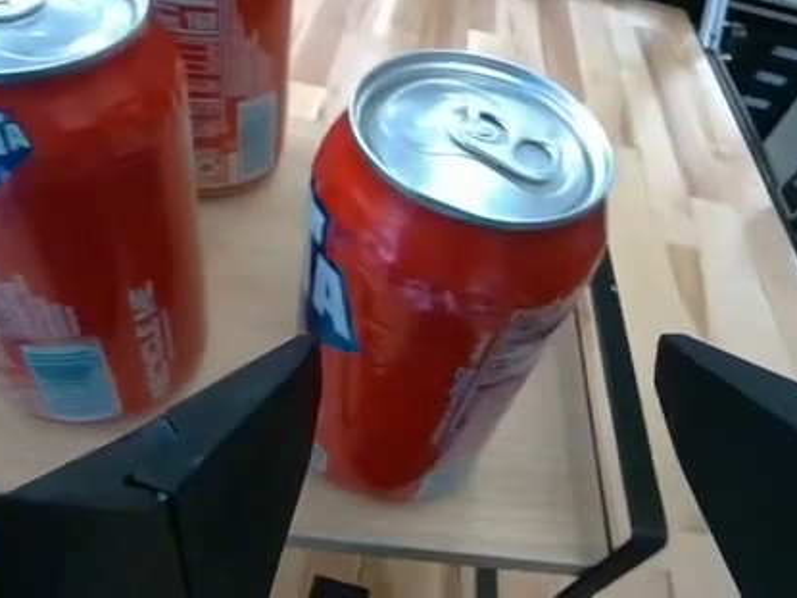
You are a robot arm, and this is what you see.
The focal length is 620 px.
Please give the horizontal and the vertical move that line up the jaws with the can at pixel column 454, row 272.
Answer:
Left by 0.3 in and up by 0.5 in
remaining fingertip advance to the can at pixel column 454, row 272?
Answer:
~0.4 in
